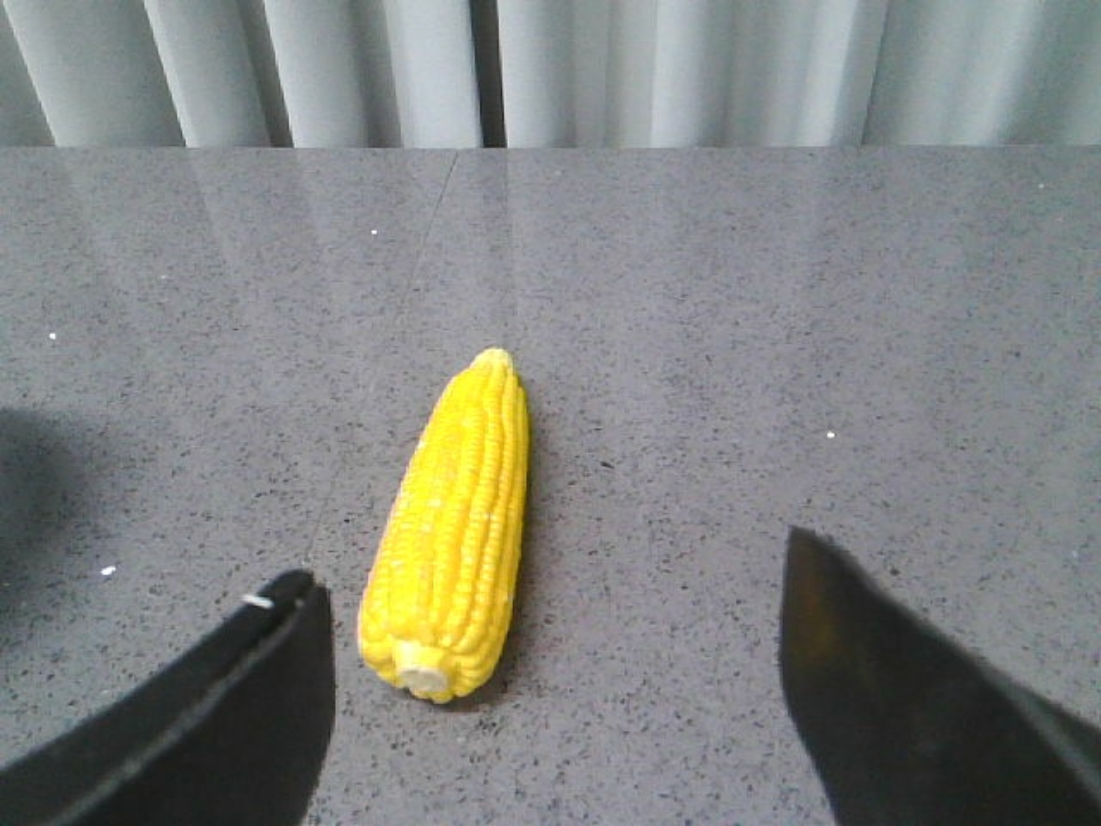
In the real world, how wide is the corn?
a: 4.8 cm b: 2.9 cm
Answer: a
What depth would a depth sensor at the camera report for the corn?
a: 12.9 cm b: 27.4 cm c: 6.0 cm
Answer: b
